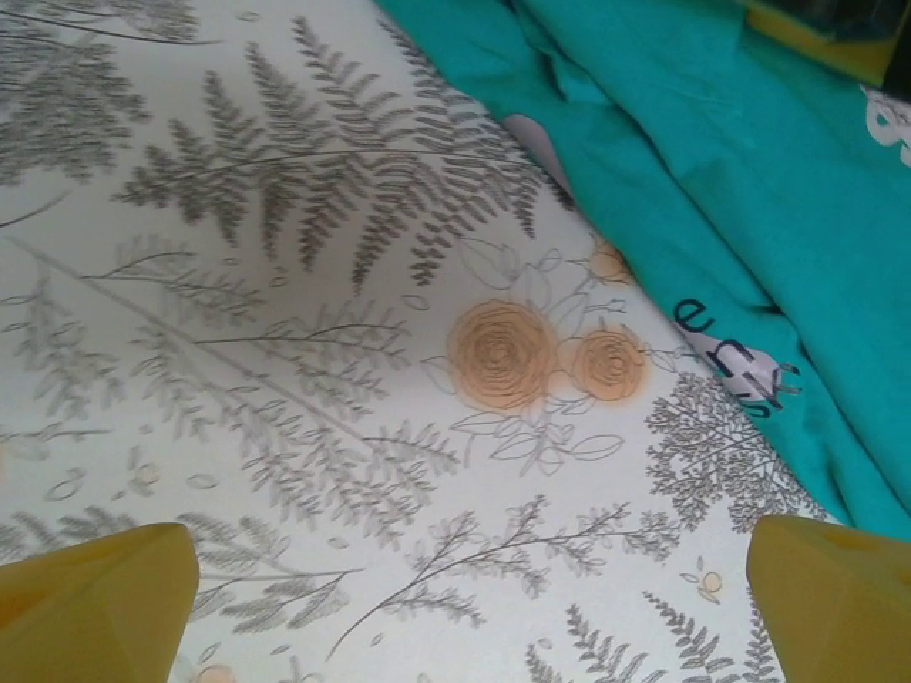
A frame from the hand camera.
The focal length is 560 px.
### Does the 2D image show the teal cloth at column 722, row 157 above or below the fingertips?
above

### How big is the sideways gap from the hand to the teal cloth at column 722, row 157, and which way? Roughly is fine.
right by 10 centimetres

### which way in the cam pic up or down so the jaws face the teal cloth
up

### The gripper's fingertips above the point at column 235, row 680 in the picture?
yes

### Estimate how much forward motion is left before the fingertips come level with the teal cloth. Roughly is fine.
about 15 centimetres

